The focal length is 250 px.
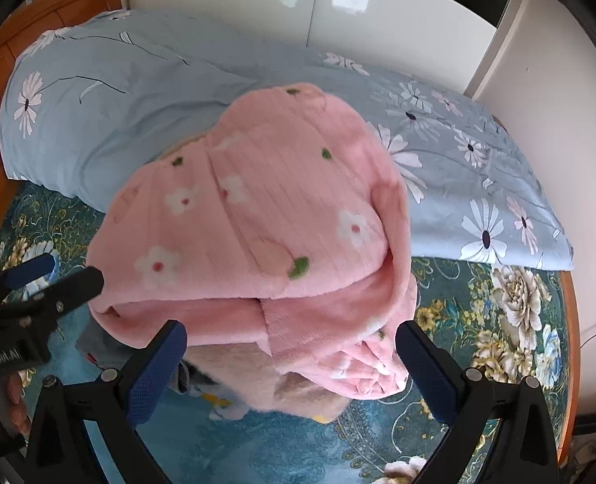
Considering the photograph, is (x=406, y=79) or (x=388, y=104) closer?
(x=388, y=104)

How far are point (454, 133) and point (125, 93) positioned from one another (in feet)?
3.009

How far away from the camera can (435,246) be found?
1.440 ft

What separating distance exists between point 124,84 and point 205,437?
731 mm

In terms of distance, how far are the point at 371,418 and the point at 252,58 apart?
928 mm

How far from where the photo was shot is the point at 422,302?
40.2cm

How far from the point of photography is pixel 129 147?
15.11 inches

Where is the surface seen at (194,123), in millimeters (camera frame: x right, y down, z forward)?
(-212, -247, 440)

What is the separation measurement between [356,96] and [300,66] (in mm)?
220

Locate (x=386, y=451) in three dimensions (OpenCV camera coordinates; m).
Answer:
(0.147, 0.336, 0.273)

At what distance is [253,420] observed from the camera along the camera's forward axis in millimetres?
285

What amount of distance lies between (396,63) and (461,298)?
3.652 feet

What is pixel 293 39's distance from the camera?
83.1 centimetres

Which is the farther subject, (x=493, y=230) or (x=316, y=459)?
(x=493, y=230)

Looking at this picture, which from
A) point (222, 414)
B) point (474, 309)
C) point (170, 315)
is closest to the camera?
point (170, 315)

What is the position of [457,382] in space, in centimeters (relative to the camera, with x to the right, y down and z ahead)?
(5.7, 4.9, 6.4)

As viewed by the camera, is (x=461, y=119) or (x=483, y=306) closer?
(x=483, y=306)

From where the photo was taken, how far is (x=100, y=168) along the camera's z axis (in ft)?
1.204

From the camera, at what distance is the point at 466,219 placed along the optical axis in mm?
456

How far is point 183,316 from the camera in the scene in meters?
0.190

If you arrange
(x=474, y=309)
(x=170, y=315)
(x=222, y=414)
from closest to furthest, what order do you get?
(x=170, y=315) → (x=222, y=414) → (x=474, y=309)

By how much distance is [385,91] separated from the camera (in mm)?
670

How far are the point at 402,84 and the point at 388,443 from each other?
1.050 meters
